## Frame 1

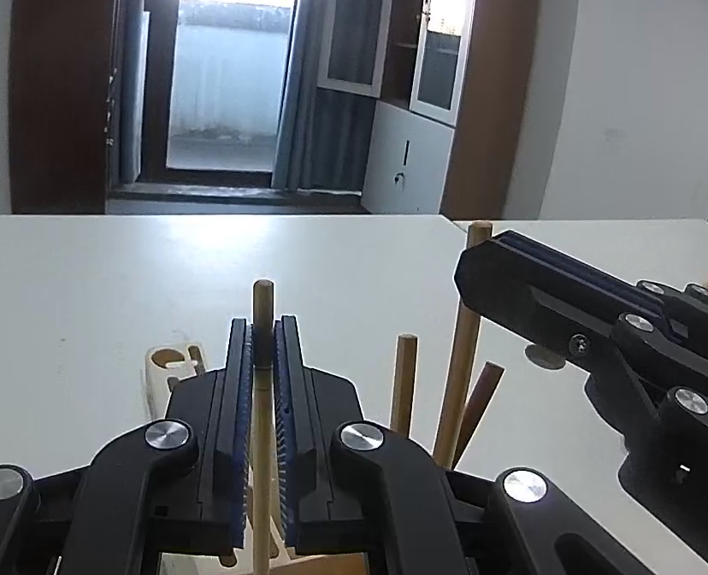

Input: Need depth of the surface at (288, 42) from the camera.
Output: 9.3 feet.
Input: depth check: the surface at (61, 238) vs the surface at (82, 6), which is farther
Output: The surface at (82, 6).
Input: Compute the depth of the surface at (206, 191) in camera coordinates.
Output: 9.8 feet.
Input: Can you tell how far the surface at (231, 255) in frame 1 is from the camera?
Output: 2.4 feet.
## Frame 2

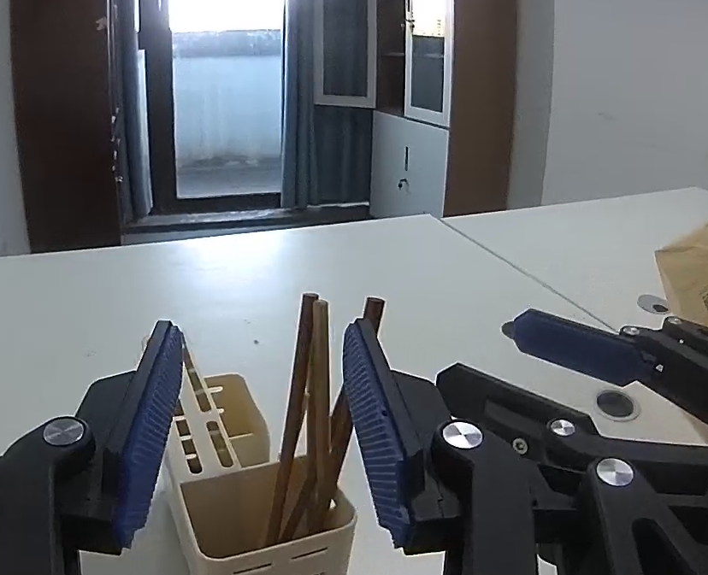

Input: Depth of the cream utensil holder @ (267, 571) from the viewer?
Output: 0.7 feet.
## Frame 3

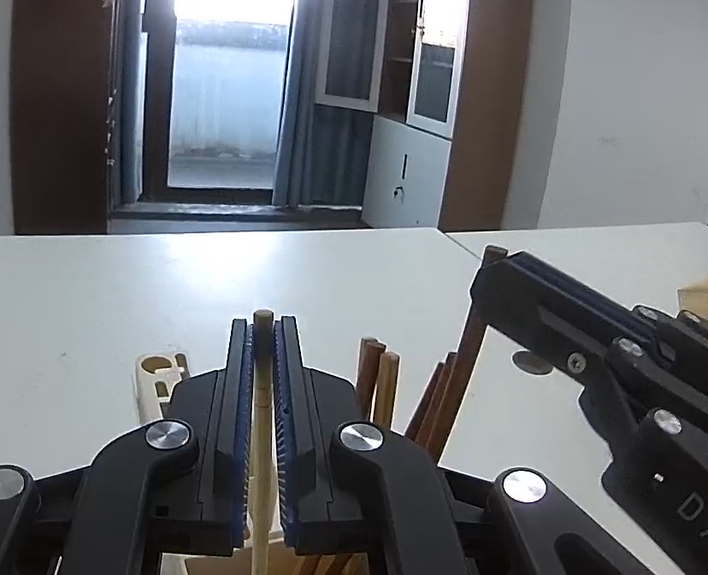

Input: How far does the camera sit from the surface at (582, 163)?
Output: 7.3 feet.
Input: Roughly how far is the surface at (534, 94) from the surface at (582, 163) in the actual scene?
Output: 1.3 feet.
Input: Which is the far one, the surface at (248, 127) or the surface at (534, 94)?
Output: The surface at (248, 127).
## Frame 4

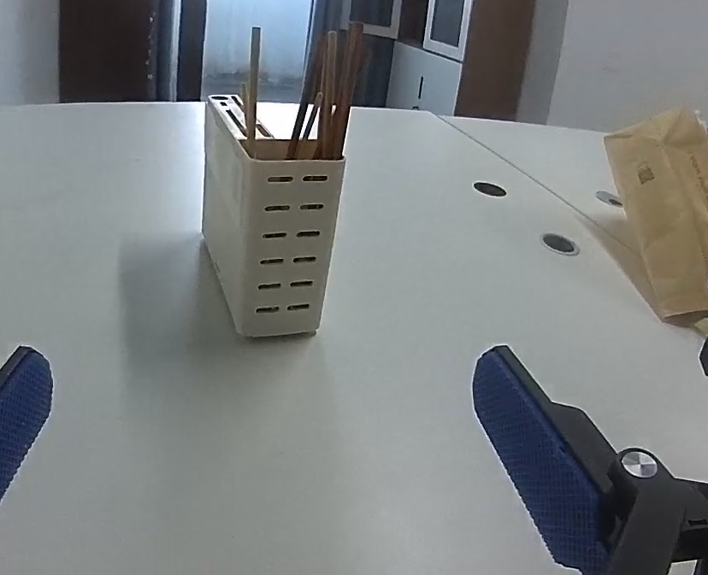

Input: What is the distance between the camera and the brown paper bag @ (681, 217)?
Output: 1.9 feet.
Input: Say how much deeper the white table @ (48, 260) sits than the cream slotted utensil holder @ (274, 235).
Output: 0.3 feet.
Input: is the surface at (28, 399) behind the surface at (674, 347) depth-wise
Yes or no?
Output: No.
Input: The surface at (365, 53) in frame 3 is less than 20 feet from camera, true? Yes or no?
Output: Yes.
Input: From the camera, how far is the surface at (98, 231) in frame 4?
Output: 1.7 feet.
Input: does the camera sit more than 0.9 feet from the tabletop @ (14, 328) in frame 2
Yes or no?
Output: Yes.
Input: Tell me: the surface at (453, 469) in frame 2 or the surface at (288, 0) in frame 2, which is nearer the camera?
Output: The surface at (453, 469) in frame 2.
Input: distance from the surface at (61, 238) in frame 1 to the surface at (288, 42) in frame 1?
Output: 8.4 feet.
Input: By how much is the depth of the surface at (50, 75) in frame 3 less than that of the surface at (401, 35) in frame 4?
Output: 3.9 feet.
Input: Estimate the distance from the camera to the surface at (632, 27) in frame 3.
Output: 6.6 feet.
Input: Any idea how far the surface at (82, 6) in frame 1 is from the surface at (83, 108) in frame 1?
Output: 1.4 feet.
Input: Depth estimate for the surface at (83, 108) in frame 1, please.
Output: 5.9 feet.
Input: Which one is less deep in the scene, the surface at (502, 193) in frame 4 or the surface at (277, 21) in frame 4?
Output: The surface at (502, 193) in frame 4.
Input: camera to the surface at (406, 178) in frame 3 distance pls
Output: 8.7 feet.
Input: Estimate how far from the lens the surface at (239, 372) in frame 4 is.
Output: 1.3 feet.
